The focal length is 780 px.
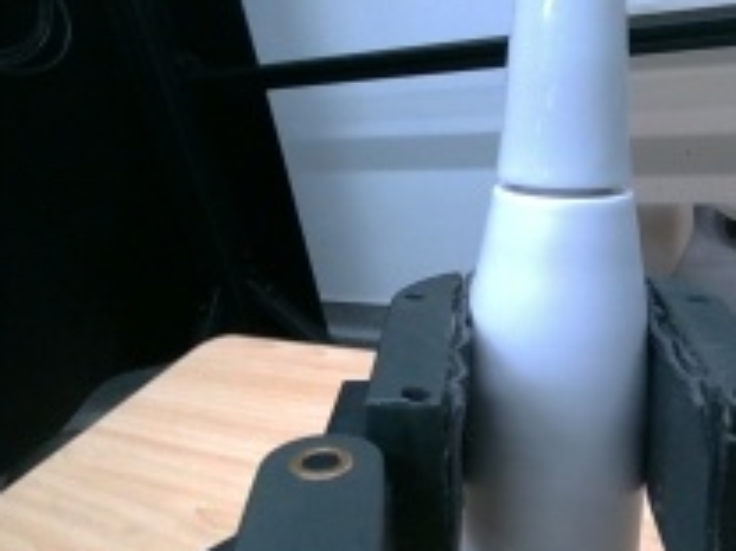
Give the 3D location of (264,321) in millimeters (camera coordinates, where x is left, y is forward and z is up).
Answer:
(199, 1612, -94)

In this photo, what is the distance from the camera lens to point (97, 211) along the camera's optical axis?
1.483 metres

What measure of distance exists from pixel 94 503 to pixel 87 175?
3.453ft

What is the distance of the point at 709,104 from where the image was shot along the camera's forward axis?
1.253 m

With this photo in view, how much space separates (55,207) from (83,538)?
1.040 meters

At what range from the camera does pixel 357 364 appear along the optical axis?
0.582 metres

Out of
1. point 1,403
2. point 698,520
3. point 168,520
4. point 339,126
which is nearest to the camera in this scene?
point 698,520

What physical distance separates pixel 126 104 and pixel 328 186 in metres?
0.426

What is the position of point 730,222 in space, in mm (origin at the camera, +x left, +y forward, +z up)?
(-944, 1897, 140)

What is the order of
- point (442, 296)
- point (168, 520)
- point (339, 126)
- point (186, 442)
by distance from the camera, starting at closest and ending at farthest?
point (442, 296) < point (168, 520) < point (186, 442) < point (339, 126)

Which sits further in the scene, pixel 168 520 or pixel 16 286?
pixel 16 286

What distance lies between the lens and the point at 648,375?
0.092 metres

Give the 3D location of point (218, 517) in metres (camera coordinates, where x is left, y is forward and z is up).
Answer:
(0.084, 0.463, -0.141)

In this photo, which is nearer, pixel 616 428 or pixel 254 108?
pixel 616 428

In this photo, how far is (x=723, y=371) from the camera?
0.074 meters

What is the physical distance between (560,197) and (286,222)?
144.9cm

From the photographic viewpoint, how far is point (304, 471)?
0.235 ft

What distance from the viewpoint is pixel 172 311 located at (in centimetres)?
162.5

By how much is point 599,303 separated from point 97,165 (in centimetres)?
149.5

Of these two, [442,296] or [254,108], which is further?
[254,108]

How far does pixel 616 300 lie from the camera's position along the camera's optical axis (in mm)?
88

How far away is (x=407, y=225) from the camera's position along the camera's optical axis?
1.640m
